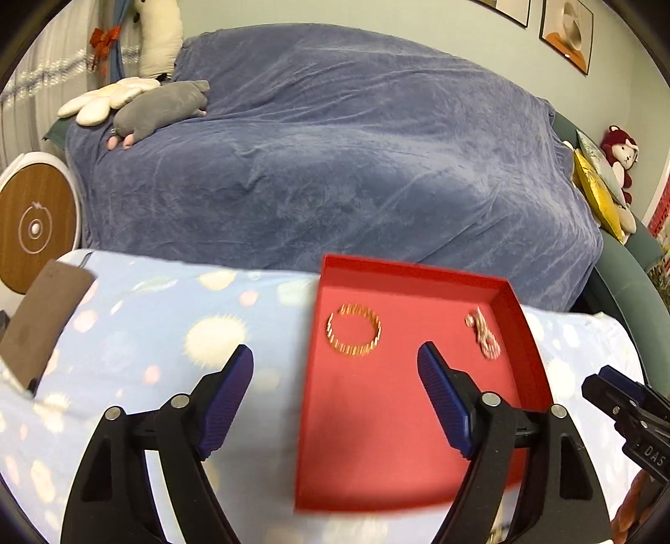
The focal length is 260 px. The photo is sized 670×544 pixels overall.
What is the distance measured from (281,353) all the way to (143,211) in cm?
78.1

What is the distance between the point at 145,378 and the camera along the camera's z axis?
0.190 meters

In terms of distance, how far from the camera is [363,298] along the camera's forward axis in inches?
11.81

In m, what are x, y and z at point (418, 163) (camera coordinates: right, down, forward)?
(0.235, -0.336, 0.661)

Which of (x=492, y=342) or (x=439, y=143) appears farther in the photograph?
(x=439, y=143)

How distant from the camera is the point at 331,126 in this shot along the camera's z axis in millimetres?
794

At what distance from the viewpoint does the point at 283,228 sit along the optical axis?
0.704 meters

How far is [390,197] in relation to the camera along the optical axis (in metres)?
0.649

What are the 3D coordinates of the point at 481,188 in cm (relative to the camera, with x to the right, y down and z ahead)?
(44.2, -28.3, 66.6)

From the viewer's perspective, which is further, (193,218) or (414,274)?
(193,218)

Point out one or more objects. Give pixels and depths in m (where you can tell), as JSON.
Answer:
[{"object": "gold bracelet", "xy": [354, 334]}, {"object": "blue-draped sofa", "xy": [335, 146], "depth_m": 0.654}, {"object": "pink chain", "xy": [483, 334]}, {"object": "red tray", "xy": [402, 469], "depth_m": 0.174}, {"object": "table", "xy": [138, 327], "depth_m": 0.224}]

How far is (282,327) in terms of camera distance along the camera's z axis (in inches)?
10.26

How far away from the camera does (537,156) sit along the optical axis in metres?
0.841

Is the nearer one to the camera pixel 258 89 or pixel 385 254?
pixel 385 254

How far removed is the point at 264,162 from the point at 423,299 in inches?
21.59

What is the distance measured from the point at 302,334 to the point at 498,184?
81.8cm

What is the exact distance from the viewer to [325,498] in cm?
15.2

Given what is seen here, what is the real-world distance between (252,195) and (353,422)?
2.059 feet
